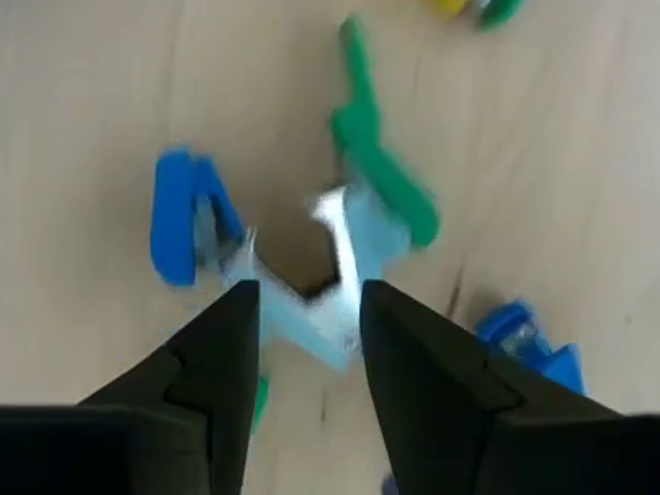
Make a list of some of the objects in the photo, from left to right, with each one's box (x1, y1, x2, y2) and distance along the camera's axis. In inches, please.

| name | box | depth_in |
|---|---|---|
| blue plastic object | [150, 149, 243, 286] | 5.8 |
| light blue plastic part | [222, 180, 410, 372] | 5.7 |
| green plastic clip | [332, 16, 439, 248] | 6.0 |

